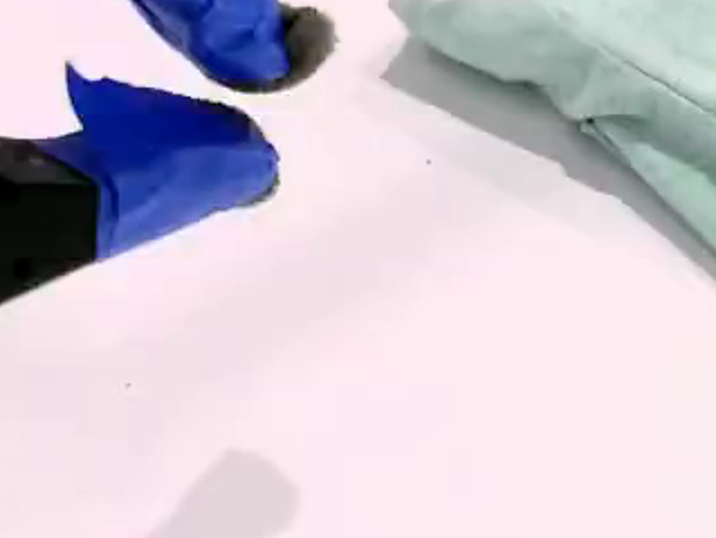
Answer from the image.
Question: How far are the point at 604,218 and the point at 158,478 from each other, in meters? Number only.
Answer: 0.096

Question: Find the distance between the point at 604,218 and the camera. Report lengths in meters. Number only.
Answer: 0.187

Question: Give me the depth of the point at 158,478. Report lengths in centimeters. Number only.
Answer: 15.7

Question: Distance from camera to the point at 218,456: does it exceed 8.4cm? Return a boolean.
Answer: true

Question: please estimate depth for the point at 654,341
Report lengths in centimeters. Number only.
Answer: 15.6

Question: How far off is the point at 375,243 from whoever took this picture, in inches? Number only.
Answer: 7.8

